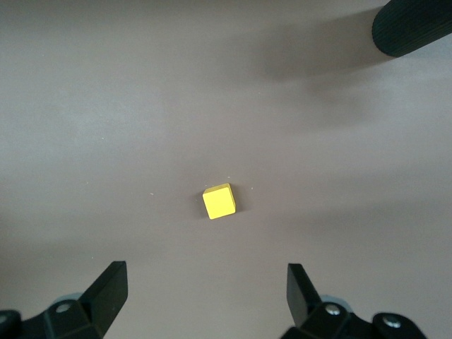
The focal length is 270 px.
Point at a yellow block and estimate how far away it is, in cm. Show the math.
Position in the image: (217, 201)
Edge pixels: (215, 186), (223, 216)
Apparent size = √((223 - 215)² + (216 - 186)²) = 31 px
Actual size ≈ 5.6 cm
Distance from the camera = focal length × actual size / apparent size = 270 × 5.6 / 31 = 48.8 cm
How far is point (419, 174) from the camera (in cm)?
51.9
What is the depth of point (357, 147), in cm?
51.7
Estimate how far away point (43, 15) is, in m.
0.50
